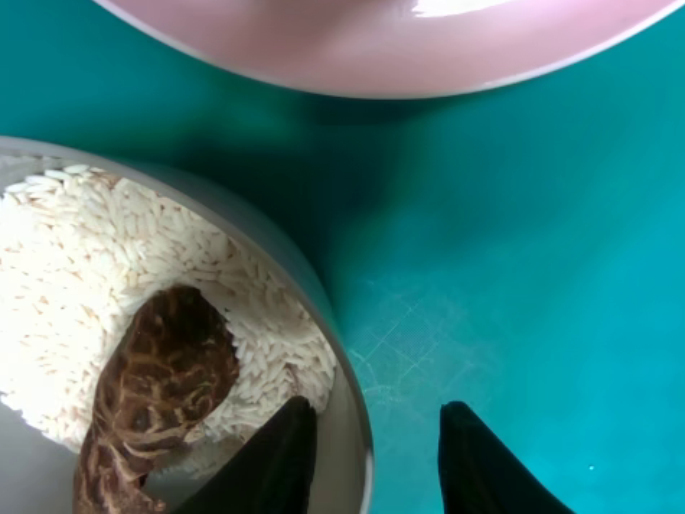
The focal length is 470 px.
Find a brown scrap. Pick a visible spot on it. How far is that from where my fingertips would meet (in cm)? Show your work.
Where the fingertips would meet: pixel (374, 421), depth: about 9.5 cm
Brown scrap: pixel (163, 384), depth: about 10.1 cm
Ahead = object depth - fingertip depth = 10.1 - 9.5 = 0.6 cm
Right of the fingertips: about -4.6 cm
Down from the fingertips: about -0.6 cm
Total distance = sqrt(ahead^2 + right^2 + down^2) = sqrt(0.6^2 + (-4.6)^2 + (-0.6)^2) = 4.7 cm
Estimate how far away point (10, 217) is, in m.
0.104
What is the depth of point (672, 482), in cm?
15.4
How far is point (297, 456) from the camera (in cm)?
7.8
